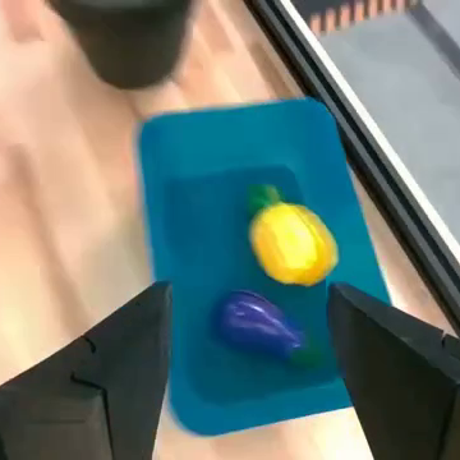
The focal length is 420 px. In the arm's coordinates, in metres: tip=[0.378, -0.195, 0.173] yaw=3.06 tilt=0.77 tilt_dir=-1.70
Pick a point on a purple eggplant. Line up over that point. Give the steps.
Purple eggplant: at (253, 326)
Where the gripper would land: (225, 363)
Gap right in the image ≈ 0.017 m
Gap up in the image ≈ 0.020 m
Image right, in the arm's axes = (cos(yaw), sin(yaw)) = (cos(3.06), sin(3.06)) = (-0.997, 0.082)
Image up, in the arm's axes = (-sin(yaw), cos(yaw)) = (-0.082, -0.997)
Move = gap right * image right + gap up * image up = 0.017 * (-0.997, 0.082) + 0.020 * (-0.082, -0.997) = (-0.019, -0.019) m
Goal = tip + move = (0.378, -0.195) + (-0.019, -0.019) = (0.359, -0.214) m
Distance to move = sqrt((-0.019)^2 + (-0.019)^2) = 0.027 m
Lined up already (within 0.02 m)? 0.027 >= 0.02, so no
